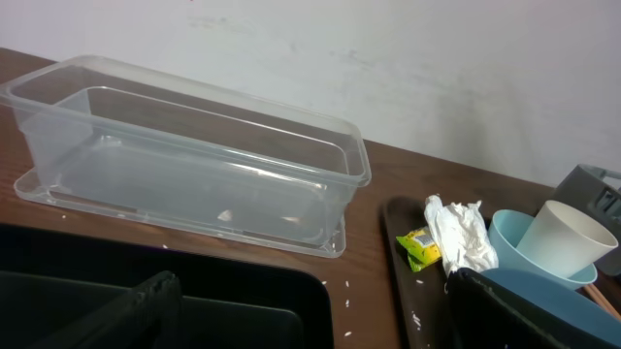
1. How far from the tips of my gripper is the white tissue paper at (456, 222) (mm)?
321 mm away.
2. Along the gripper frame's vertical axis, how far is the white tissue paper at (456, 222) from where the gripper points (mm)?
It's 139 mm down in the gripper's frame.
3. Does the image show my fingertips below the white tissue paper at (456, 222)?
Yes.
